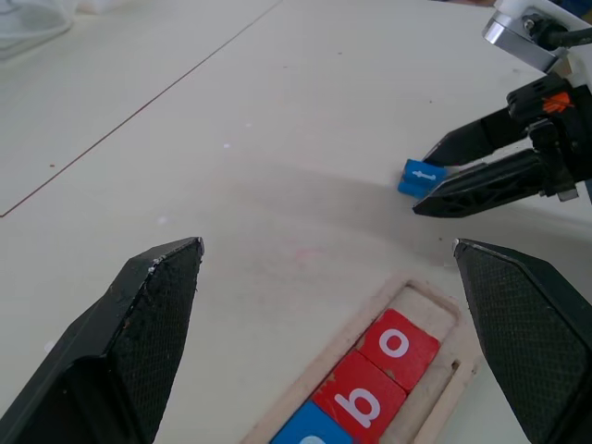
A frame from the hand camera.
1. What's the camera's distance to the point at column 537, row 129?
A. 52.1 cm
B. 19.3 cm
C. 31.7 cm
B
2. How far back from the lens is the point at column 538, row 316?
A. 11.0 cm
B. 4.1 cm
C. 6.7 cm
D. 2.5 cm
C
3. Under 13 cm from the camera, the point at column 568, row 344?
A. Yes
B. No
A
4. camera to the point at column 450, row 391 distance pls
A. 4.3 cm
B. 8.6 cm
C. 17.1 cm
C
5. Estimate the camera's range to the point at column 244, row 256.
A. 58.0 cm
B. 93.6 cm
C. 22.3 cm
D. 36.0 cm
C
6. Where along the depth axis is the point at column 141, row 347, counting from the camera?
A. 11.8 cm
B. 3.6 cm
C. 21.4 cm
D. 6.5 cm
D
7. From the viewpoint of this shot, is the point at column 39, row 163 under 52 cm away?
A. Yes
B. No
A
